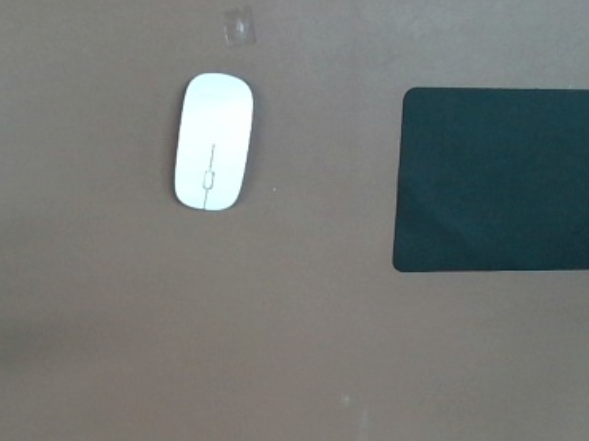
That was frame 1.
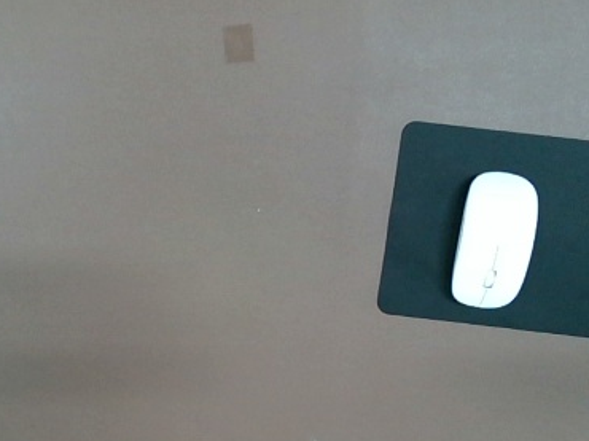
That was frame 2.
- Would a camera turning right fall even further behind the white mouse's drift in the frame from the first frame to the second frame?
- no
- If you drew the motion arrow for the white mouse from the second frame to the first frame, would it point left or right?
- left
